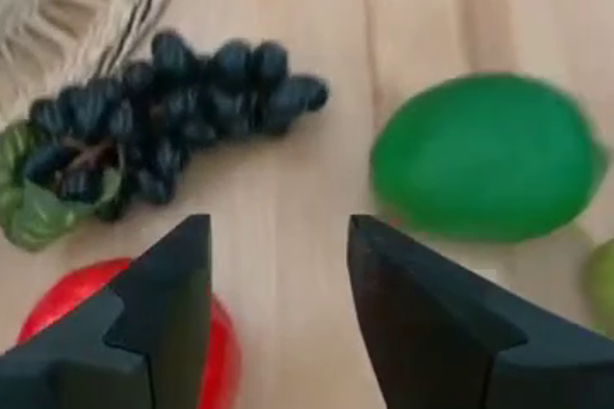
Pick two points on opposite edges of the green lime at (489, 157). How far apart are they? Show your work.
Physical size ≈ 6.4 cm
Opposite edges: (489, 74), (489, 242)
Size in pixels = 242 - 74 = 168 px
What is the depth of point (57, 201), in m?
0.215
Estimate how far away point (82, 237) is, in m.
0.260
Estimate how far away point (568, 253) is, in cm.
23.1
